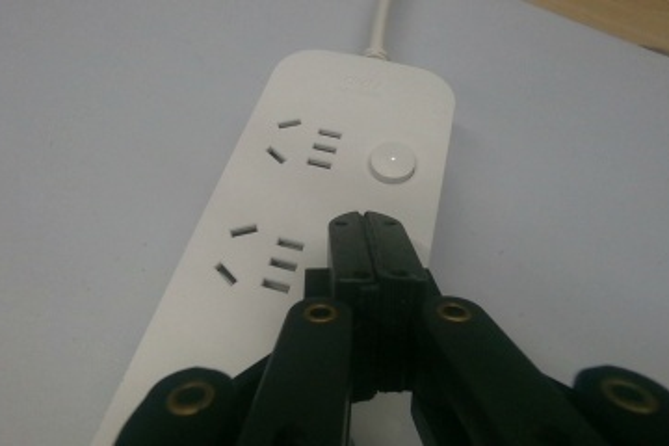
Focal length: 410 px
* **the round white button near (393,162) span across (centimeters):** 1.4
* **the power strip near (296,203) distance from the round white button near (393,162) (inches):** 1.3
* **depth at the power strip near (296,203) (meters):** 0.120
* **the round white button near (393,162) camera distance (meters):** 0.126
